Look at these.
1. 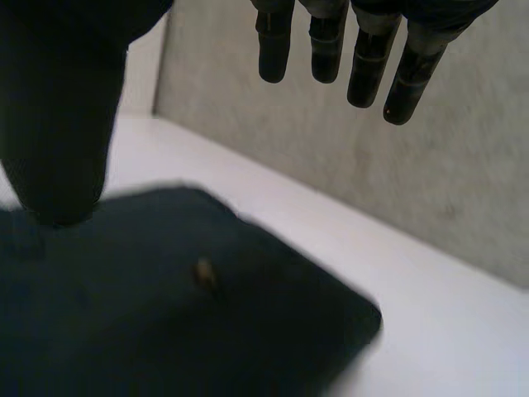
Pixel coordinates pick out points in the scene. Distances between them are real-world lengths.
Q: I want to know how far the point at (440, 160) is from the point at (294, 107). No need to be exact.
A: Around 0.29 metres.
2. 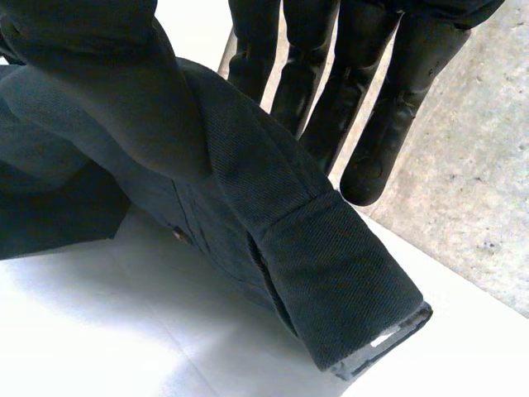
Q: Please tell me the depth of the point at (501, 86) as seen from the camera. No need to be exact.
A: Around 0.54 metres.
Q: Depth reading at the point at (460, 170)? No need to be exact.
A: Around 0.59 metres.
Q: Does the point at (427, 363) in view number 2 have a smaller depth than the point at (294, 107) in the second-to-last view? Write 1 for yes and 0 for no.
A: 1
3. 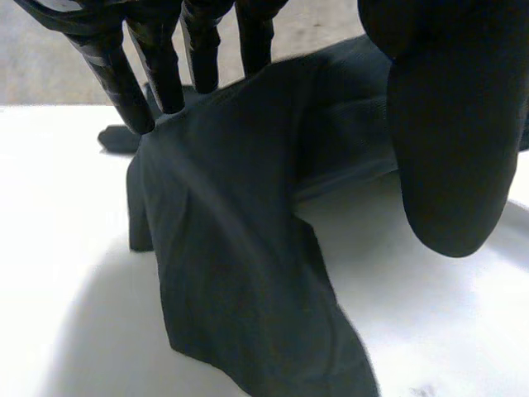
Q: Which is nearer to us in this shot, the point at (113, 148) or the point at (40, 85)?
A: The point at (113, 148).
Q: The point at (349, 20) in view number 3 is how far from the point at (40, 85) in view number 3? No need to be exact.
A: Around 0.64 metres.
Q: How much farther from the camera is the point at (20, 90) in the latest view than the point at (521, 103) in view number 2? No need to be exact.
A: 0.10 metres.
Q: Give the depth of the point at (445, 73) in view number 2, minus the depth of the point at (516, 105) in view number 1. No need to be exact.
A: 0.10 metres.
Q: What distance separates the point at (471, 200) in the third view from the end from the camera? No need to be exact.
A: Around 0.54 metres.
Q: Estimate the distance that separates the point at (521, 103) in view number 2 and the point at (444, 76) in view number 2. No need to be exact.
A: Around 0.13 metres.
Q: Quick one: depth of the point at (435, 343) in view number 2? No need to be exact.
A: Around 0.44 metres.
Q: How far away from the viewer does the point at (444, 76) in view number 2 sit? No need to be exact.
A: Around 0.59 metres.
